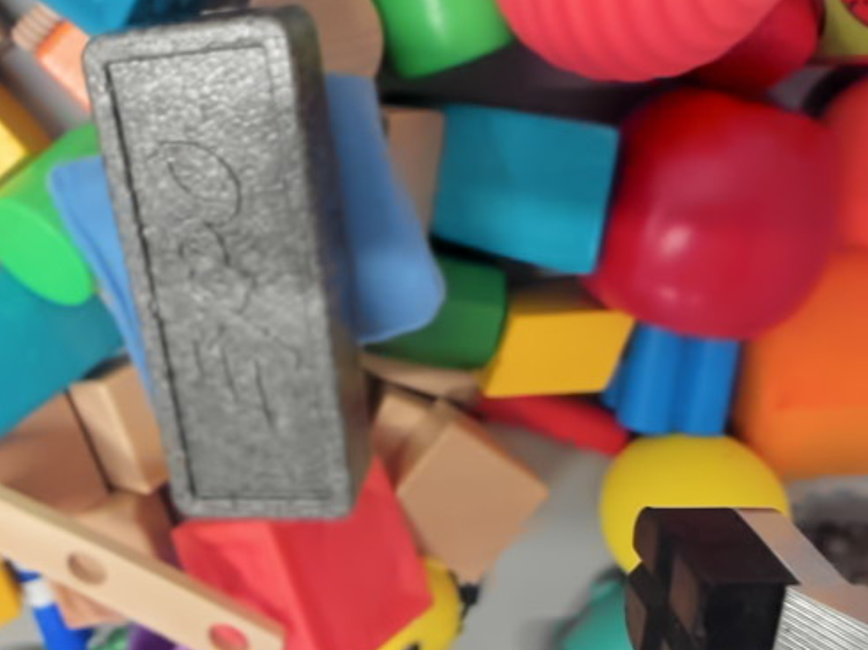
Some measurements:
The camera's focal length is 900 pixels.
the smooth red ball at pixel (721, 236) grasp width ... 6.5 centimeters
